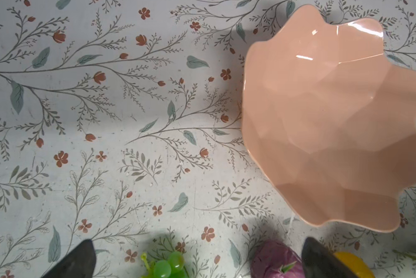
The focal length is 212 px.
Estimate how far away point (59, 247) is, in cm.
23.8
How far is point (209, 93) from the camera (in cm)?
29.5
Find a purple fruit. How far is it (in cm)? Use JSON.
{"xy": [277, 273], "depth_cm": 21.5}
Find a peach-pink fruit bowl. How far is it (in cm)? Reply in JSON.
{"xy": [336, 120], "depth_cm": 30.6}
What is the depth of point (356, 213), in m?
0.24
